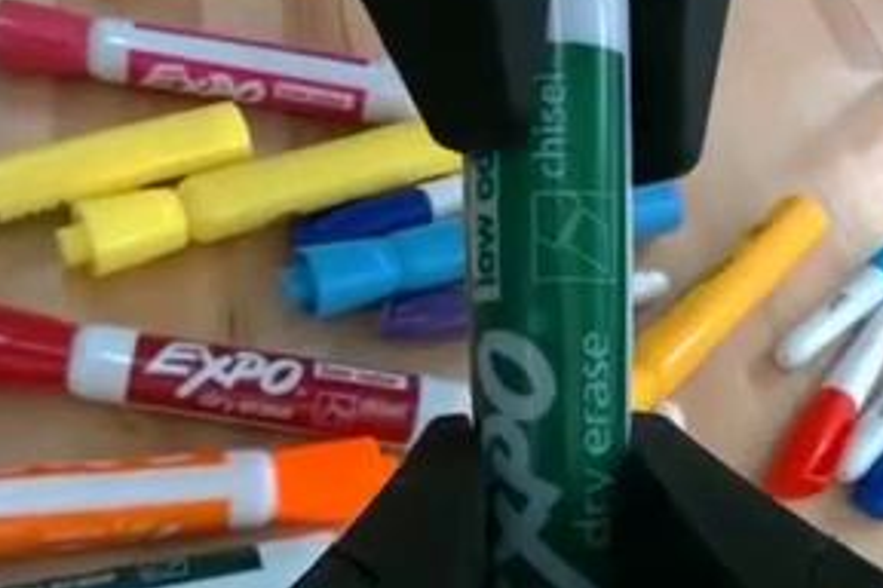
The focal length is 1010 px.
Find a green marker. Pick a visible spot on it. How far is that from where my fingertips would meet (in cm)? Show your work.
Where the fingertips would meet: pixel (567, 477), depth ≈ 10.9 cm
Green marker: pixel (556, 218), depth ≈ 9.3 cm
Forward = object depth - fingertip depth = 9.3 - 10.9 = -1.6 cm
Right of the fingertips ≈ -0.3 cm
Down from the fingertips ≈ -2.7 cm
Straight-line distance = √(forward² + right² + down²) = √((-1.6)² + (-0.3)² + (-2.7)²) = 3.2 cm
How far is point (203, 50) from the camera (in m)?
0.27
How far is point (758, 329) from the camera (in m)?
0.30
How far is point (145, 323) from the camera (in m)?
0.24
